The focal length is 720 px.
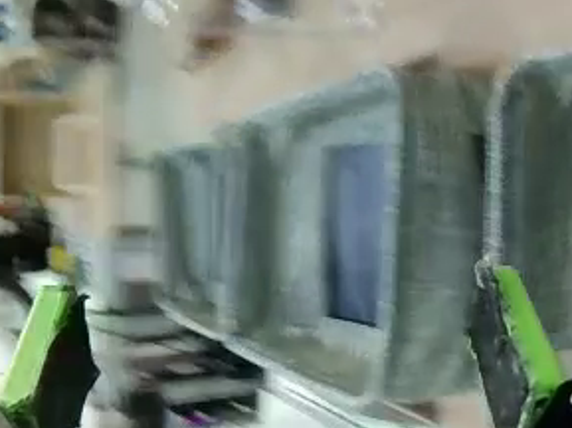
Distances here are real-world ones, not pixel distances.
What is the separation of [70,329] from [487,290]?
3.13 inches

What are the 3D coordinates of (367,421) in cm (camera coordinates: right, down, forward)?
(10.8, 27.6, 92.6)

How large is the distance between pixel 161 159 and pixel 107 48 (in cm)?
423.4

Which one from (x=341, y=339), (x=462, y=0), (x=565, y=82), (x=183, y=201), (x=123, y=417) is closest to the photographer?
(x=565, y=82)

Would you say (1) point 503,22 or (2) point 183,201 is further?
(2) point 183,201

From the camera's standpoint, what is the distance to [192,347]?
9.361 ft

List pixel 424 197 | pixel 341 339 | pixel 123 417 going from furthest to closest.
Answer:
1. pixel 123 417
2. pixel 341 339
3. pixel 424 197

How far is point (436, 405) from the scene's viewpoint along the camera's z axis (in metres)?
0.562

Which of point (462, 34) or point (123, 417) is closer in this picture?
point (462, 34)

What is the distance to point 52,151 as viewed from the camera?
99.83 inches

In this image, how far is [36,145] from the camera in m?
2.529

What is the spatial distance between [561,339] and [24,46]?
16.269ft

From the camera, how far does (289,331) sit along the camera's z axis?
0.686 meters

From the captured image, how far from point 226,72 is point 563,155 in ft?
2.037

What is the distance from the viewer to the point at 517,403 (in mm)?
113

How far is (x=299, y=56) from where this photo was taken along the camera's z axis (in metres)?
0.744

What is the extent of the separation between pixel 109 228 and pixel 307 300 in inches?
64.35

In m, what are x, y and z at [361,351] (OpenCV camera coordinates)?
(0.064, 0.117, 0.601)

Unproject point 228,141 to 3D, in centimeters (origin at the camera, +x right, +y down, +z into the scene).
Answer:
(-6.0, -7.5, 74.3)

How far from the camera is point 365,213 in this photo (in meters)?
0.631

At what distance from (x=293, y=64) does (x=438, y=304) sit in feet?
1.313

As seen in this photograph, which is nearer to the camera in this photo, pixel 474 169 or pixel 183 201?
pixel 474 169

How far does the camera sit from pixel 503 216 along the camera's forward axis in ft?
1.208
